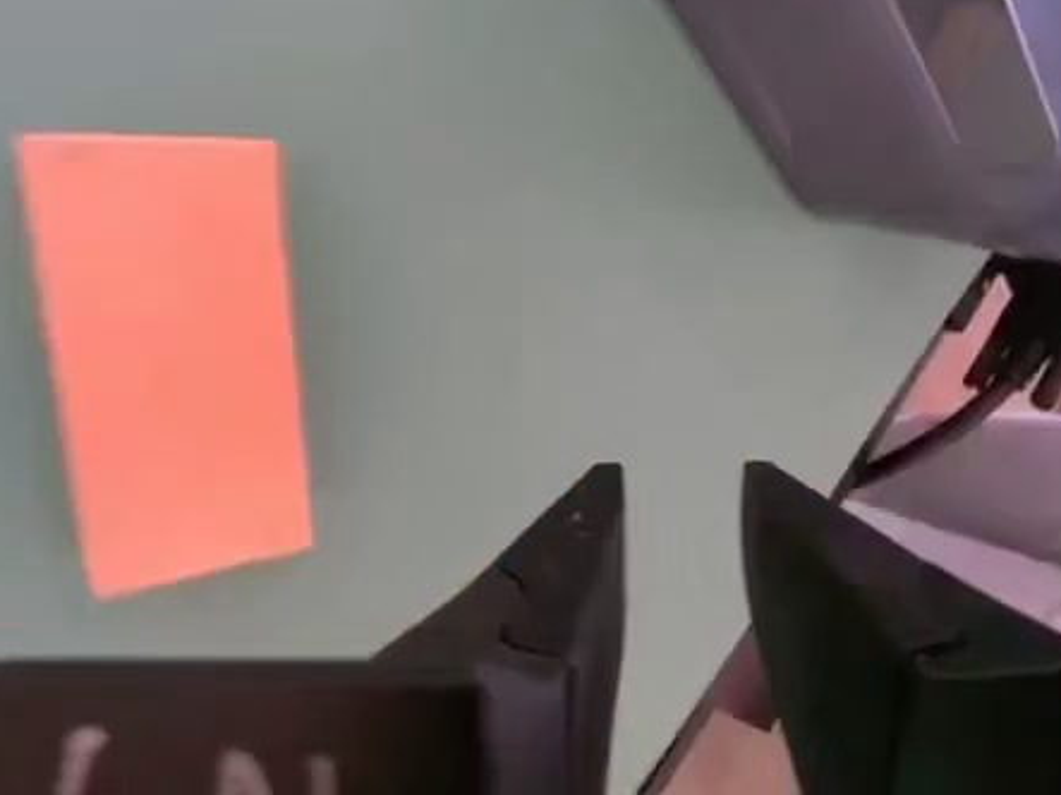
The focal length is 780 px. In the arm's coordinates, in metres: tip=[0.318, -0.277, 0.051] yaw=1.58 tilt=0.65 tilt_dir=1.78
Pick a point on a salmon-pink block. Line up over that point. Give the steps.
Salmon-pink block: at (144, 427)
Spot straight below the gripper: (497, 422)
Gap right in the image ≈ -0.060 m
Gap up in the image ≈ 0.015 m
Image right, in the arm's axes = (cos(yaw), sin(yaw)) = (cos(1.58), sin(1.58)) = (-0.009, 1.000)
Image up, in the arm's axes = (-sin(yaw), cos(yaw)) = (-1.000, -0.009)
Move = gap right * image right + gap up * image up = -0.060 * (-0.009, 1.000) + 0.015 * (-1.000, -0.009) = (-0.014, -0.060) m
New position = tip + move = (0.318, -0.277) + (-0.014, -0.060) = (0.304, -0.337) m
Distance to move = sqrt((-0.014)^2 + (-0.060)^2) = 0.062 m
Lined up to begin with (within 0.02 m)? 0.062 >= 0.02, so no
